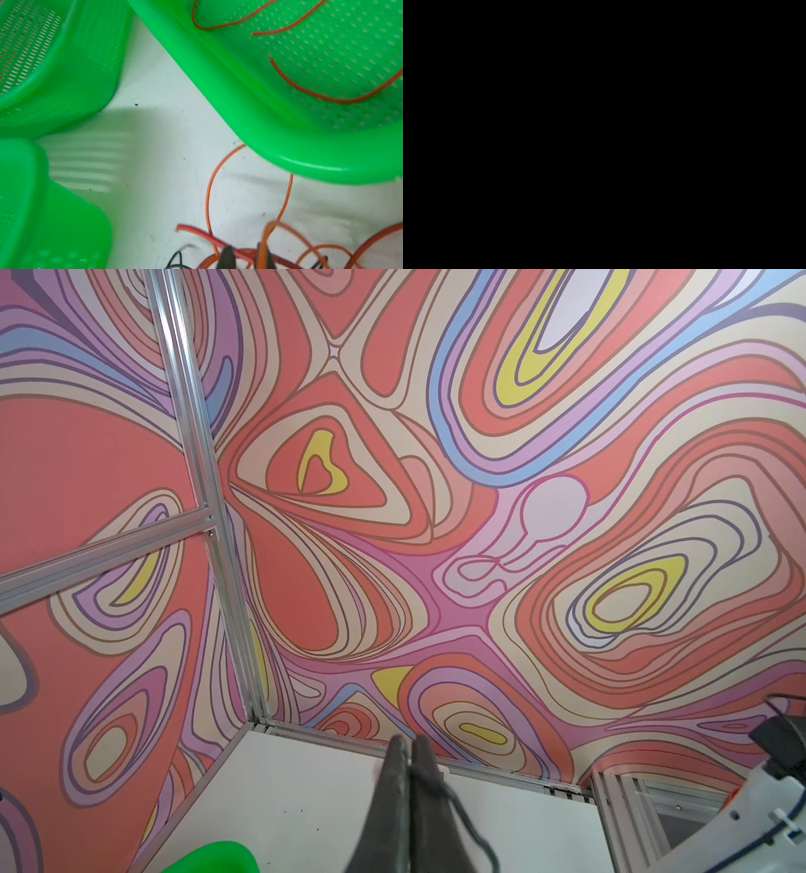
TCP lateral offset to the green basket at (286,153) ... right 19 millimeters
vertical gripper jog to the green basket at (286,153) in wrist frame ... up 27 millimeters
lens-to-green basket at (286,153) distance ... 102 millimeters
